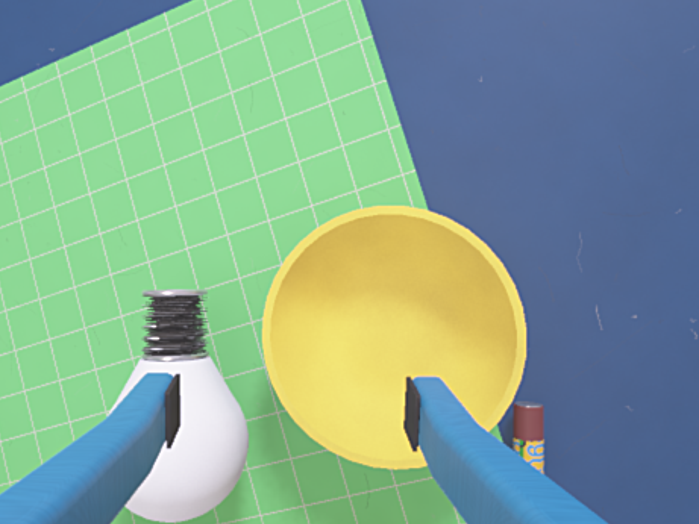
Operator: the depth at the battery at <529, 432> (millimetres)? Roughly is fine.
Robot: 215 mm
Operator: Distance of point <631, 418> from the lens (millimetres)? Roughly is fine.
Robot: 221 mm
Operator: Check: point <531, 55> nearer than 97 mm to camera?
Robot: No
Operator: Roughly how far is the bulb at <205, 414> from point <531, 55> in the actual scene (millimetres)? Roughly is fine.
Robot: 181 mm
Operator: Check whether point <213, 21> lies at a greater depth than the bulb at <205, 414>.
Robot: Yes
